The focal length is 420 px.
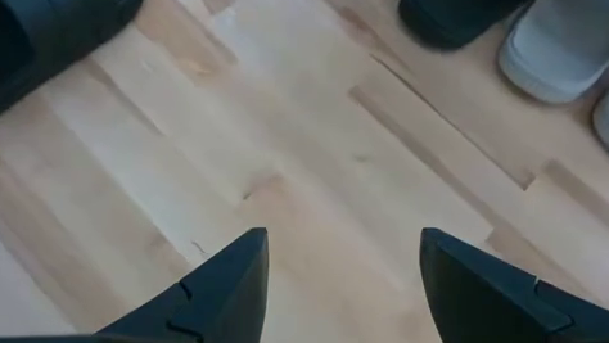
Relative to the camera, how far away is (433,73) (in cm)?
36.0

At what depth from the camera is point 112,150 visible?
0.305 metres

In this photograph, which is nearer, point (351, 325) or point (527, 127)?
point (351, 325)

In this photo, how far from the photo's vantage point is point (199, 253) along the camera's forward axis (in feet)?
0.939

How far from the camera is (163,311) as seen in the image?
6.6cm

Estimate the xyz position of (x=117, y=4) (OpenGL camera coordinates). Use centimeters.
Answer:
(-14.3, 12.8, -32.4)

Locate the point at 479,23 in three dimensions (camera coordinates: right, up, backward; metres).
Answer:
(0.155, 0.130, -0.365)

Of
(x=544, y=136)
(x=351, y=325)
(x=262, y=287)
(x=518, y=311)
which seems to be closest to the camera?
(x=518, y=311)

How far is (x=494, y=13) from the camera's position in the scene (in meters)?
0.371

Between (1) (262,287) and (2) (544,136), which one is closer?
(1) (262,287)

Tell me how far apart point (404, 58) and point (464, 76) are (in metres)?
0.055

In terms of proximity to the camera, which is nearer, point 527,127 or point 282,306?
point 282,306

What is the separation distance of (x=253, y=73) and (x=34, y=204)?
183 mm

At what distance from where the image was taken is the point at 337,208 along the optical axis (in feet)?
1.004

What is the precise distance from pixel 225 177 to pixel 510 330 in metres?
0.258

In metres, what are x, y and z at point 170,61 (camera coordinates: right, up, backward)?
(-0.107, 0.088, -0.337)

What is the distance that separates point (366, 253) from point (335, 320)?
51 millimetres

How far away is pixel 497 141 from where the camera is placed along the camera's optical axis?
1.118 ft

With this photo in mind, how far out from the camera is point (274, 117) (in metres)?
0.328

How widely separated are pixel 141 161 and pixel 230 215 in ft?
0.248

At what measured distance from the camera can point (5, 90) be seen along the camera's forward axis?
0.291 meters

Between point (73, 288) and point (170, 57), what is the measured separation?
18.5 cm

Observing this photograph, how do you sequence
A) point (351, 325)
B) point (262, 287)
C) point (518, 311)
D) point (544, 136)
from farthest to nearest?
point (544, 136)
point (351, 325)
point (262, 287)
point (518, 311)
